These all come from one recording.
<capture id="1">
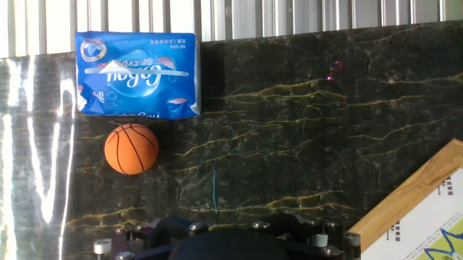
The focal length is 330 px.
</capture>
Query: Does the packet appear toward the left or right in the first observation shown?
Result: left
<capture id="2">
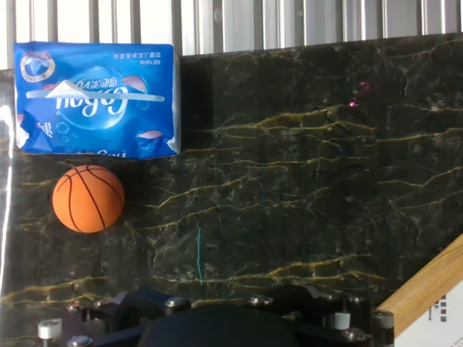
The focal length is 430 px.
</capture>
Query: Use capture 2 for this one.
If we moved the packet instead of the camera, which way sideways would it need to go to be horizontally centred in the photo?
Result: right
